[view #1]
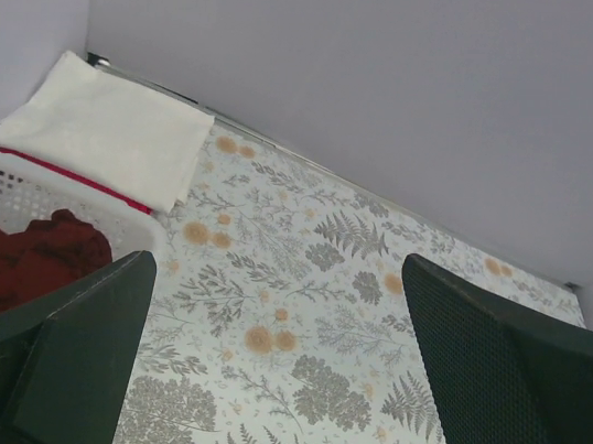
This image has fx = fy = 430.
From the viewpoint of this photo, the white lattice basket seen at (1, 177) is 46.7 centimetres away.
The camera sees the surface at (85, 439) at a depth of 9.9 centimetres.
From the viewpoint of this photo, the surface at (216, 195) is 70.0 centimetres away.
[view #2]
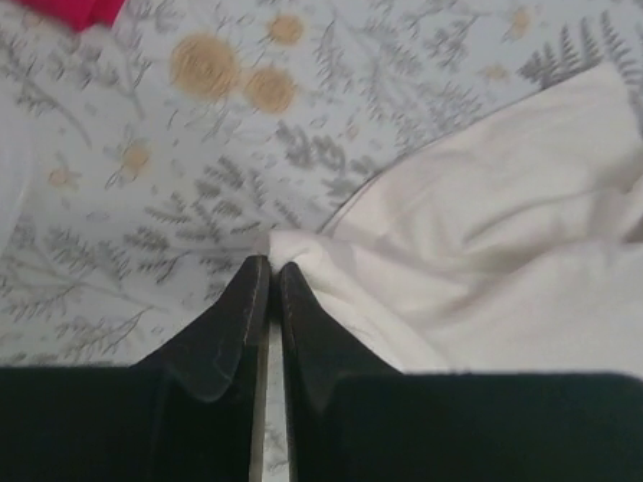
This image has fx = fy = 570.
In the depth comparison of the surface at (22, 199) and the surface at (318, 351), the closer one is the surface at (318, 351).
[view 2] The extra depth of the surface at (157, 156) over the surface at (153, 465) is 27.6 centimetres.
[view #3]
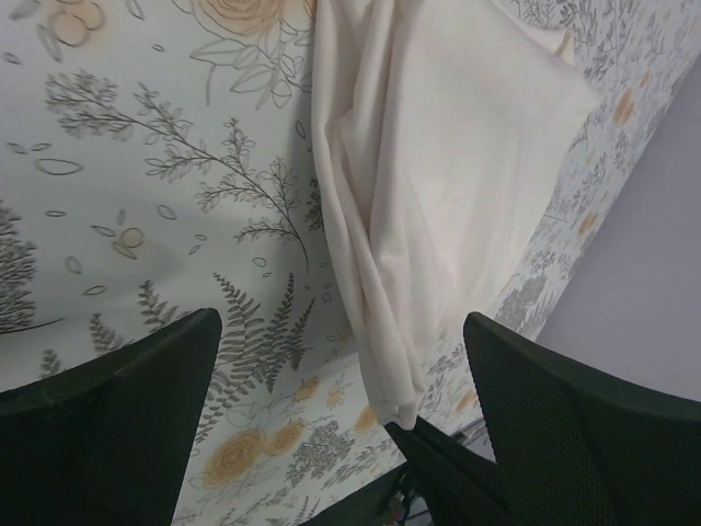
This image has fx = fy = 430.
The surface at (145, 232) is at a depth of 14.6 centimetres.
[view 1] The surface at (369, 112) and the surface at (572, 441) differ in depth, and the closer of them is the surface at (572, 441).
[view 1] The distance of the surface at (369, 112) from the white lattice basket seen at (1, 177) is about 56.8 centimetres.
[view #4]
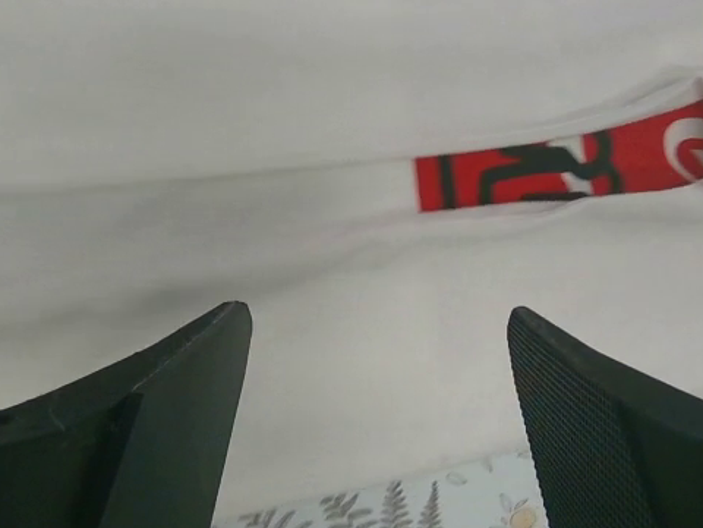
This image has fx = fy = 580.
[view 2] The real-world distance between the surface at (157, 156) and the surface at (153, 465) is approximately 29.4 centimetres.
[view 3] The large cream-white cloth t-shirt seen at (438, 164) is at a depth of 21.2 centimetres.
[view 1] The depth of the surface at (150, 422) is 48.2 centimetres.
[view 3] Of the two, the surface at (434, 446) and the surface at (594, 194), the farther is the surface at (594, 194).
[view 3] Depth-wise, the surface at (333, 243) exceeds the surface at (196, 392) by 5.2 centimetres.
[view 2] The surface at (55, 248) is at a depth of 29.1 centimetres.
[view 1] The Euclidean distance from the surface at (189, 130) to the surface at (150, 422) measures 42.5 centimetres.
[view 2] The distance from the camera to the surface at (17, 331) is 28.5 centimetres.
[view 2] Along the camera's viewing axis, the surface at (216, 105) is 31.9 centimetres out.
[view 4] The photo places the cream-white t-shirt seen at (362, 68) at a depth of 24.6 centimetres.
